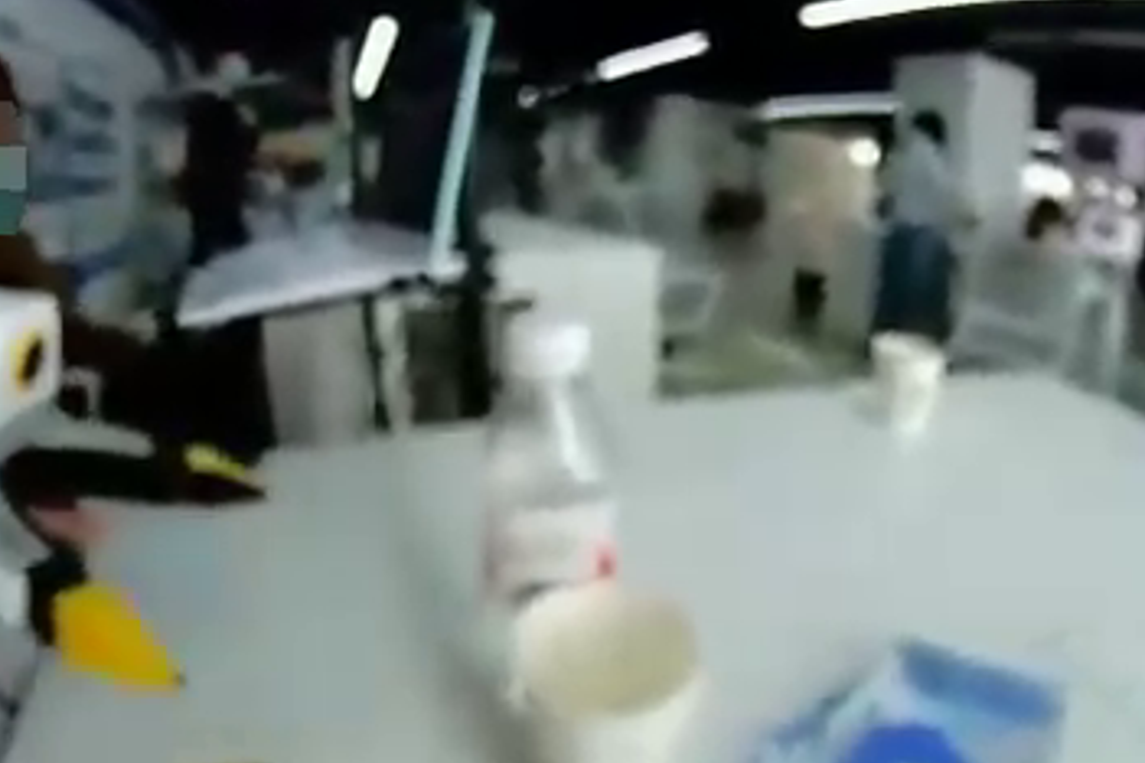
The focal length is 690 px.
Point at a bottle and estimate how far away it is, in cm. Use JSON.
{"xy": [549, 464], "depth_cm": 25.6}
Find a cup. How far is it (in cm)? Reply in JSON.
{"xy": [608, 676], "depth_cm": 27.0}
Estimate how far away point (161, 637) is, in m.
0.35
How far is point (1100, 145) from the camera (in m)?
2.23
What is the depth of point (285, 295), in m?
0.56
